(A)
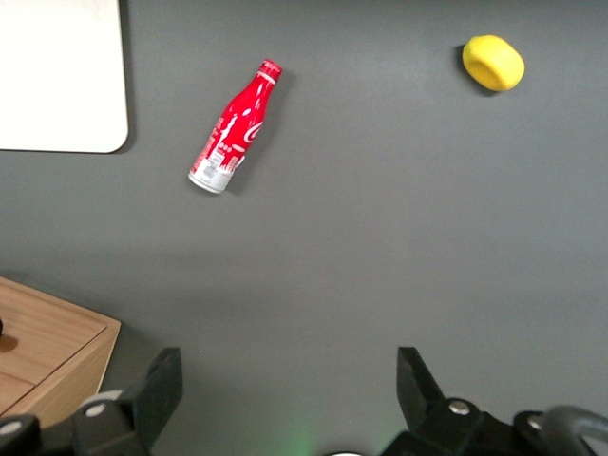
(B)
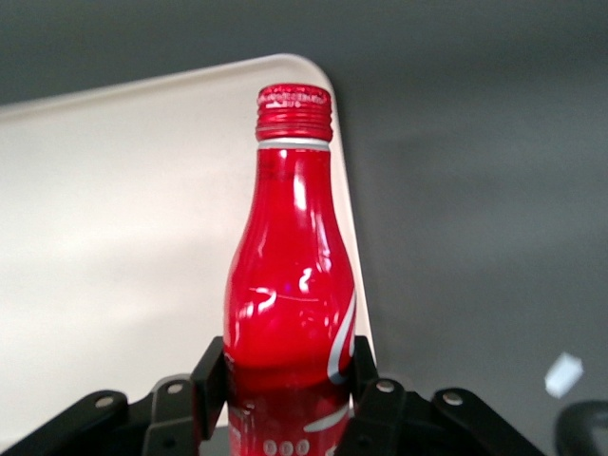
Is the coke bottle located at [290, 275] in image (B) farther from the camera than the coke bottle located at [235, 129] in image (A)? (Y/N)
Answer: N
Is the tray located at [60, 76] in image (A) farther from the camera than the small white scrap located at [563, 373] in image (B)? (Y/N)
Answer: Y
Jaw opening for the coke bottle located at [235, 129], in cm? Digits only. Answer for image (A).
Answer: 5.2
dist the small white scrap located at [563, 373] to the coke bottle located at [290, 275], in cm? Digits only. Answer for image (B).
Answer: 28.2
